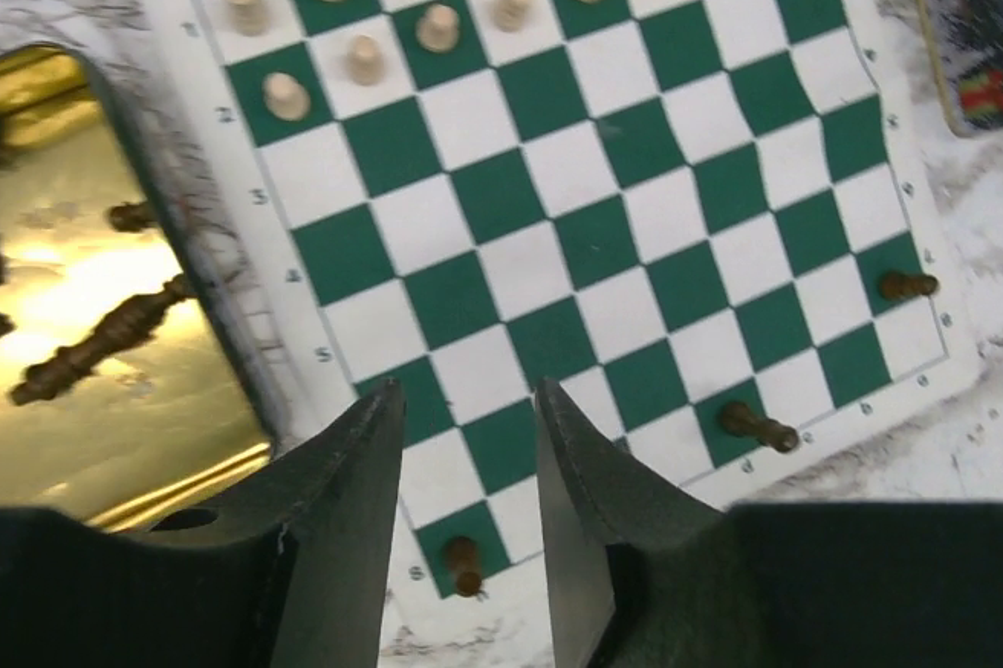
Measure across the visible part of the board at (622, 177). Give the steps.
Physical span ≈ 33.6 cm
Endpoints: (269, 301), (905, 79)
Span in pixels = √((905 - 269)² + (301 - 79)²) = 674 px
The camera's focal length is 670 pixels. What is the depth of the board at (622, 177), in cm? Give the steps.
Distance from the camera = focal length × physical span / span in pixels = 670 × 33.6 / 674 = 33.4 cm
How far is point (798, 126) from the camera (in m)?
0.332
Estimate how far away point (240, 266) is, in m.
0.286
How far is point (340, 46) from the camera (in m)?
0.289
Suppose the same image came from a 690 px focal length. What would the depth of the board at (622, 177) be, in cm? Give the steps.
Distance from the camera = focal length × physical span / span in pixels = 690 × 33.6 / 674 = 34.4 cm
